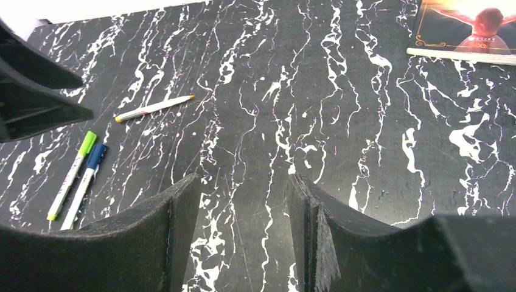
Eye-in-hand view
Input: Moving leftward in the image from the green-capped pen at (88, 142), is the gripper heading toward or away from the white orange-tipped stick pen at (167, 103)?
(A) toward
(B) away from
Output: B
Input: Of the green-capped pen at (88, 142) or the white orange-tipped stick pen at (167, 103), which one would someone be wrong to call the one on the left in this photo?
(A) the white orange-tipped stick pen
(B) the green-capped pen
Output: A
